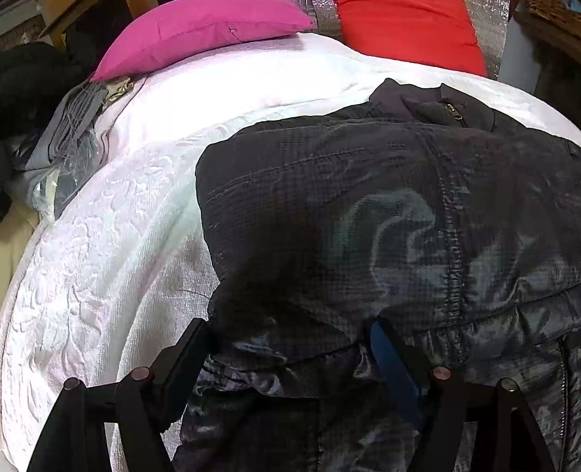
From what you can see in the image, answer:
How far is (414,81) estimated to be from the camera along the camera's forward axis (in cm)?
32.8

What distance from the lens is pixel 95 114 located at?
0.346 metres

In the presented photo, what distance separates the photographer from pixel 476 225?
0.101 metres

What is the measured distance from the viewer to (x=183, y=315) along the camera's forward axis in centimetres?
15.6

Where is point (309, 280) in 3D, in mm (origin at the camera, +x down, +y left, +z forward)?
(19, -8, 109)

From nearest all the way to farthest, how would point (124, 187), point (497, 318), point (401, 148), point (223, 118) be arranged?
point (497, 318) < point (401, 148) < point (124, 187) < point (223, 118)

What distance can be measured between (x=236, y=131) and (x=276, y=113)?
61 mm

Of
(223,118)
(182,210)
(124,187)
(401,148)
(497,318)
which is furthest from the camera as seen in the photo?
(223,118)

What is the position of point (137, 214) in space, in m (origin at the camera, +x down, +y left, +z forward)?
(-0.024, 0.156, 0.229)

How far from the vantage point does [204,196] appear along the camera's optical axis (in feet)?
0.479

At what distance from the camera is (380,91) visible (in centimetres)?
27.1

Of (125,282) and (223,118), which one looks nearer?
(125,282)

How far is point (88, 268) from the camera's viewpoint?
20.0 centimetres

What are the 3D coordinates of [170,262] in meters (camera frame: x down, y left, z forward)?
(0.019, 0.091, 0.179)

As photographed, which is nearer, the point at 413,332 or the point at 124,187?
the point at 413,332

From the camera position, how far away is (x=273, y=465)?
0.266 ft

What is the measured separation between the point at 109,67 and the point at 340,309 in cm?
53.4

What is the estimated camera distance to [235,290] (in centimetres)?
11.0

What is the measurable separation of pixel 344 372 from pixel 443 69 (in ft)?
1.897

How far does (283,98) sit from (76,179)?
380mm

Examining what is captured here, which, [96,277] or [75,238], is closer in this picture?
[96,277]

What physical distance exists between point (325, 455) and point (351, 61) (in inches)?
19.73

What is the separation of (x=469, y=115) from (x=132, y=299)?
37.6cm
